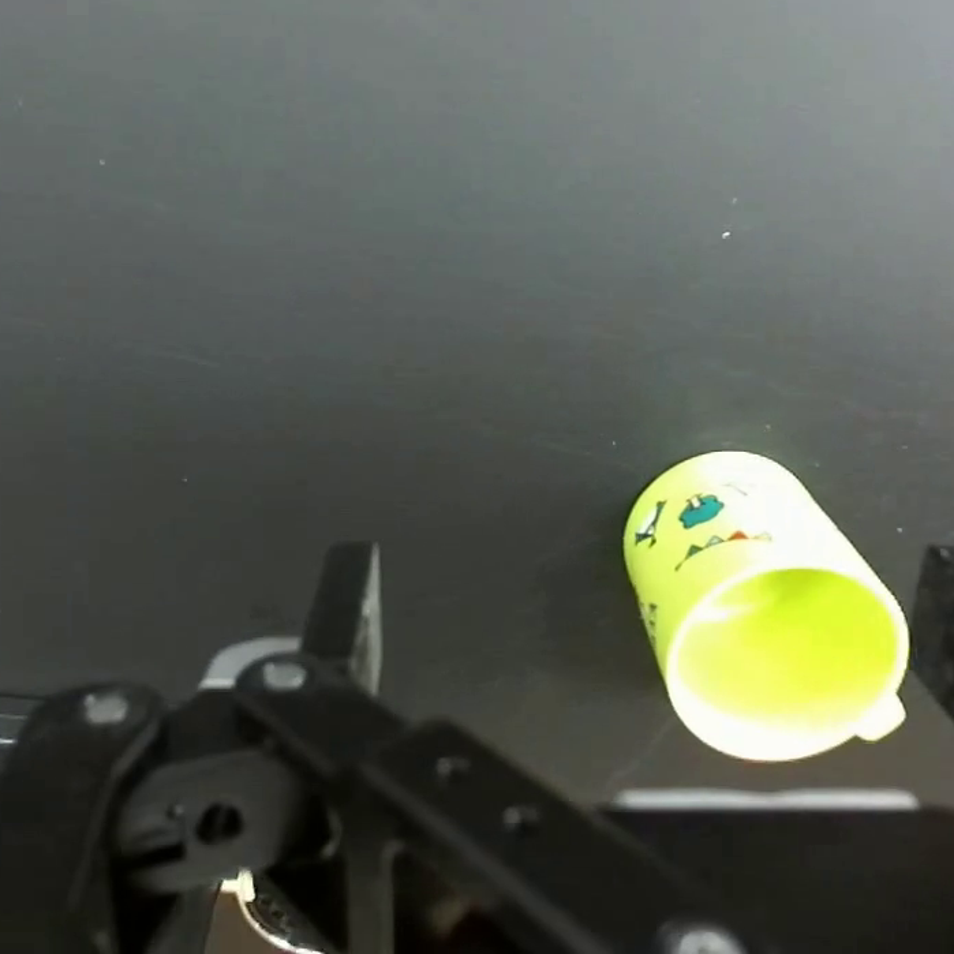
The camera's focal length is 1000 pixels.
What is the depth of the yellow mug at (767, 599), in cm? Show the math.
True span ≈ 12.4 cm
Opposite edges: (724, 453), (813, 754)
Span in pixels = √((813 − 724)² + (754 − 453)²) = 314 px
Depth = focal length × true span ÷ span in pixels = 1000 × 12.4 ÷ 314 = 39.5 cm
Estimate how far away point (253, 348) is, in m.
0.403
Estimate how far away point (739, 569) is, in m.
0.344
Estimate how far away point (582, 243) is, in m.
0.389
